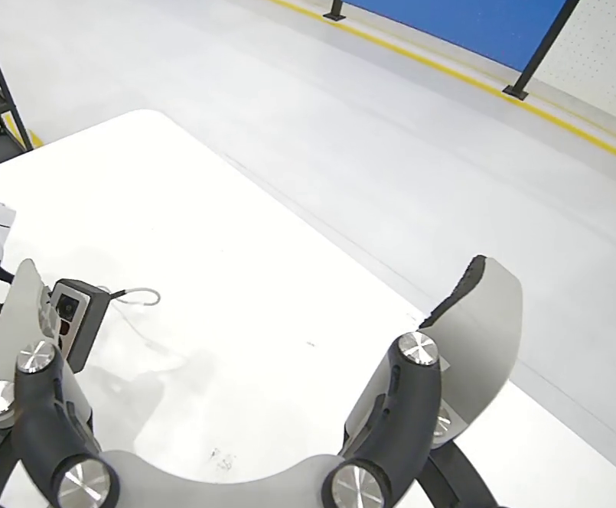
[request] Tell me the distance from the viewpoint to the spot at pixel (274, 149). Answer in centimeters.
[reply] about 173 cm
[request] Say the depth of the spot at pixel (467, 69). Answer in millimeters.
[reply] about 2674 mm
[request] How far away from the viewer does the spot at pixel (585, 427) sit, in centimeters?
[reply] about 126 cm
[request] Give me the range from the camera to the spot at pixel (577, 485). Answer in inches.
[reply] about 17 in
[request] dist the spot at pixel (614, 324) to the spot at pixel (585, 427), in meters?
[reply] about 0.49 m
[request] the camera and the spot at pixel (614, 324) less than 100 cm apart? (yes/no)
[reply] no
